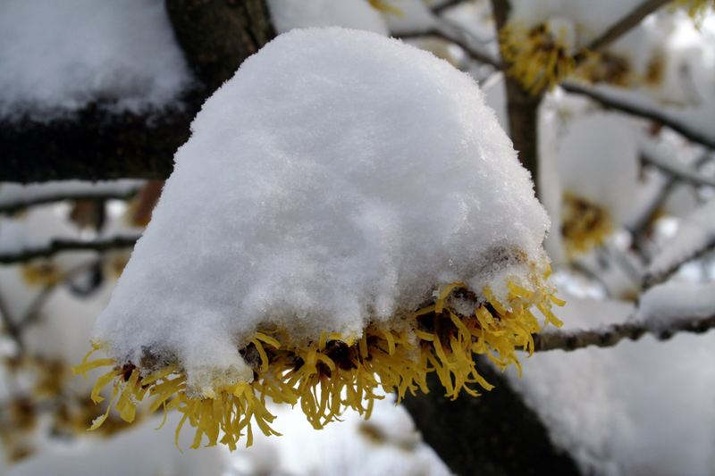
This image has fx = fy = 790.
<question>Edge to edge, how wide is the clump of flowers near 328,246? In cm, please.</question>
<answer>10.2 cm.</answer>
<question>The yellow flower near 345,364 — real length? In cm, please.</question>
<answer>10.2 cm.</answer>
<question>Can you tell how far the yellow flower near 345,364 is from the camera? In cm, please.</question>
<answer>17.3 cm.</answer>
